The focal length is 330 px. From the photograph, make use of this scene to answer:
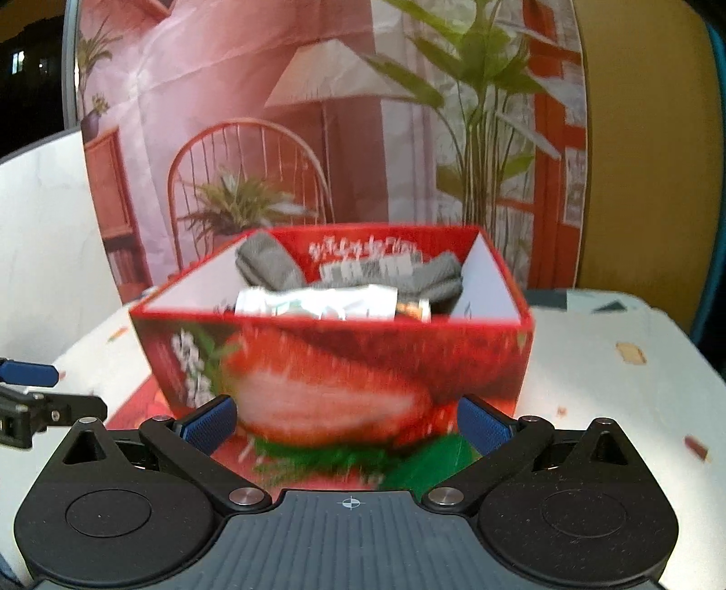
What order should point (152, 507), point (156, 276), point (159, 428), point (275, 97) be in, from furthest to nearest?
point (156, 276) → point (275, 97) → point (159, 428) → point (152, 507)

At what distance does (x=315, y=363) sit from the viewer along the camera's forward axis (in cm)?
21.8

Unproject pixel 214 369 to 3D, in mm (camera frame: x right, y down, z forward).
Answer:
(-101, 42, 246)

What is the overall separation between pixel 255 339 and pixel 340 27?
1.957 ft

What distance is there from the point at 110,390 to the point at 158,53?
75.6 cm

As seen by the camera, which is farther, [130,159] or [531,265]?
[130,159]

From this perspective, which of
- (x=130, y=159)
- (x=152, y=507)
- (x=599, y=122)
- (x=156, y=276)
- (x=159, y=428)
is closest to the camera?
(x=152, y=507)

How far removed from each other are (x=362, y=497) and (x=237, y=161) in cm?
71.8

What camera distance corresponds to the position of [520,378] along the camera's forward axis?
0.616 feet

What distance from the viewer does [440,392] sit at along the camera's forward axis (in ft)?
0.677

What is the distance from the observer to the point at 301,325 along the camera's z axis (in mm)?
205

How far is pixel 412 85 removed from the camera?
1.612 ft

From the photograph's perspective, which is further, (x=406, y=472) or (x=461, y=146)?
(x=461, y=146)

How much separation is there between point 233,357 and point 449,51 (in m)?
0.595

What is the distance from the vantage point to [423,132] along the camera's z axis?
53.2cm

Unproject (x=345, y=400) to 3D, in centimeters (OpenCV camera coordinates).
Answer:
(0.0, 5.9, 22.7)

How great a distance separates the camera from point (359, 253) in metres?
0.408

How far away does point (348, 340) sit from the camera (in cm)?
20.3

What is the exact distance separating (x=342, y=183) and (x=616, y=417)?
0.581 meters

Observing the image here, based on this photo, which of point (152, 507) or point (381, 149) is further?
point (381, 149)

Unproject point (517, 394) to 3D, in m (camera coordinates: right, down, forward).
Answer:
(0.111, 0.052, 0.195)

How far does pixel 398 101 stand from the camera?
1.685 ft

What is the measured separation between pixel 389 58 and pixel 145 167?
626mm
